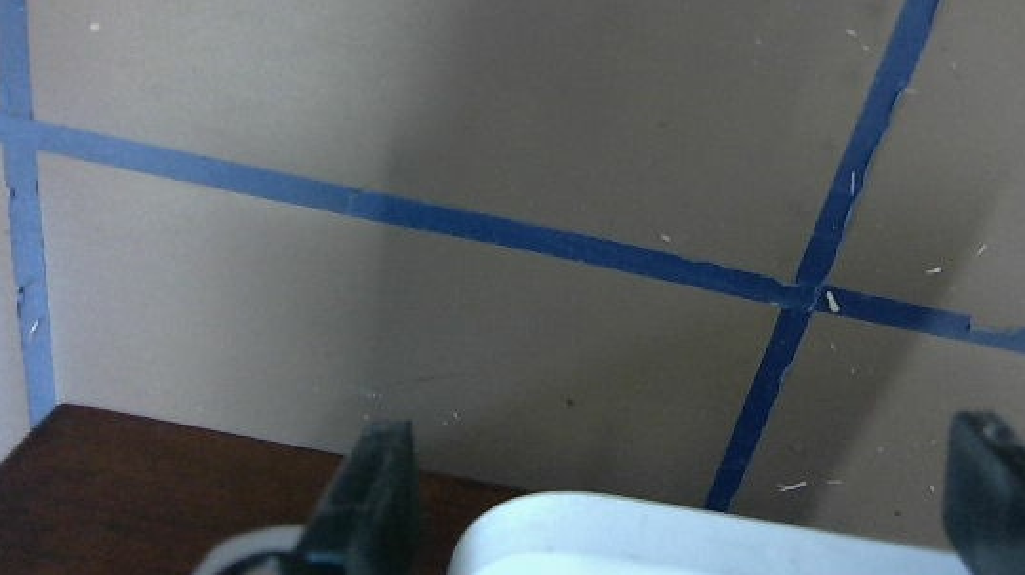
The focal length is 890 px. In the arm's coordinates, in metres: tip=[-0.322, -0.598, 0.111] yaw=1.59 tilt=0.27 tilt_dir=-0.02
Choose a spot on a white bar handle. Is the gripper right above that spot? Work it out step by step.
White bar handle: pixel (755, 564)
Spot straight below the gripper: (681, 425)
Gap right in the image ≈ 0.010 m
Gap up in the image ≈ 0.001 m
Image right, in the arm's axes = (cos(yaw), sin(yaw)) = (cos(1.59), sin(1.59)) = (-0.019, 1.000)
Image up, in the arm's axes = (-sin(yaw), cos(yaw)) = (-1.000, -0.019)
Move = gap right × image right + gap up × image up = 0.010 × (-0.019, 1.000) + 0.001 × (-1.000, -0.019) = (-0.001, 0.010) m
New position = tip + move = (-0.322, -0.598) + (-0.001, 0.010) = (-0.323, -0.588) m
Distance to move = √((-0.001)² + 0.010²) = 0.010 m
Lined up (within 0.02 m)? 0.010 < 0.02, so yes
